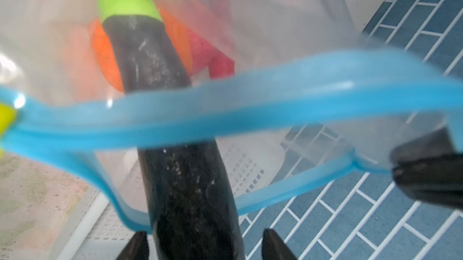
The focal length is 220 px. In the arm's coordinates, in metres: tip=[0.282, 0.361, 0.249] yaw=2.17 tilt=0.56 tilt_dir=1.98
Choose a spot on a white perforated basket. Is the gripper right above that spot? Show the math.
White perforated basket: at (106, 232)
Going straight down, the gripper lands at: (199, 241)
Error right in the picture ≈ -0.049 m
Error up in the picture ≈ -0.274 m, ignoring height (the point only appears above the landing spot because of the viewpoint)
Picture right, in the arm's axes = (cos(yaw), sin(yaw)) = (cos(2.17), sin(2.17)) = (-0.564, 0.826)
Picture up, in the arm's axes = (-sin(yaw), cos(yaw)) = (-0.826, -0.564)
Move = error right × picture right + error up × picture up = -0.049 × (-0.564, 0.826) + (-0.274) × (-0.826, -0.564) = (0.254, 0.114) m
Target = tip + move = (0.282, 0.361) + (0.254, 0.114) = (0.536, 0.475) m
Length of the move = √(0.254² + 0.114²) = 0.278 m
Lined up (within 0.02 m)? 0.278 ≥ 0.02, so no
